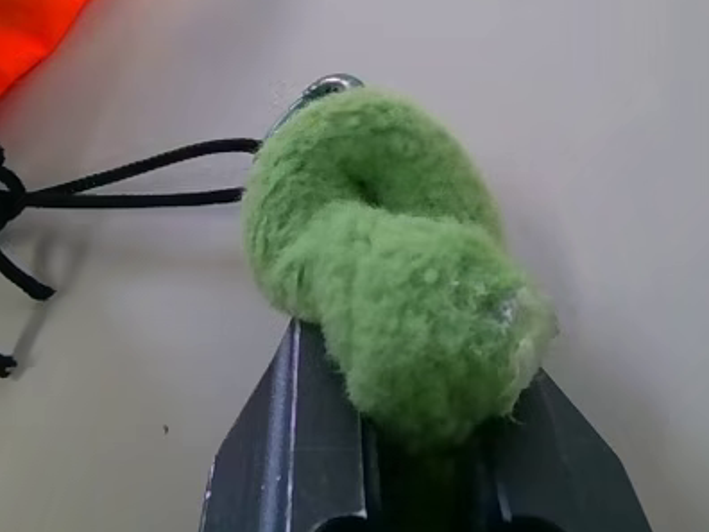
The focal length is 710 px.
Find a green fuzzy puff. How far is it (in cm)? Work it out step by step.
Position in the image: (375, 244)
Edge pixels: (339, 363), (532, 285)
Span in the image = √((532 − 339)² + (363 − 285)²) = 208 px
Real span ≈ 2.0 cm
Distance from the camera = focal length × real span / span in the image = 710 × 2.0 / 208 = 6.8 cm
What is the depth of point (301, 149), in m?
0.088
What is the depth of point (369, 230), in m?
0.076
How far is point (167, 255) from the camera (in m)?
0.124
